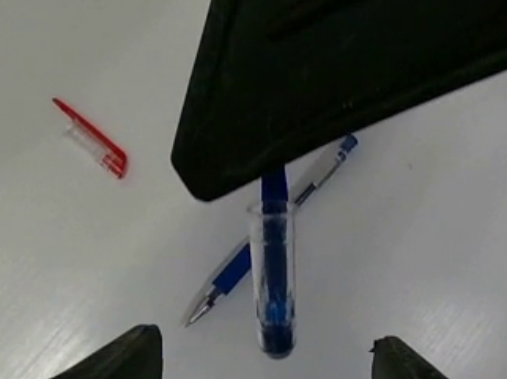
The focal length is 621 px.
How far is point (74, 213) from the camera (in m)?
0.310
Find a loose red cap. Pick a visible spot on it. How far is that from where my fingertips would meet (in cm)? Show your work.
Where the fingertips would meet: at (262, 345), depth: about 14.9 cm
Loose red cap: at (91, 138), depth: about 31.4 cm
Forward = object depth - fingertip depth = 31.4 - 14.9 = 16.5 cm
Right of the fingertips: about -9.4 cm
Down from the fingertips: about -8.6 cm
Straight-line distance = sqrt(forward^2 + right^2 + down^2) = sqrt(16.5^2 + (-9.4)^2 + (-8.6)^2) = 20.8 cm
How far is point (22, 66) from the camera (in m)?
0.309
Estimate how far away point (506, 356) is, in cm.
36.1
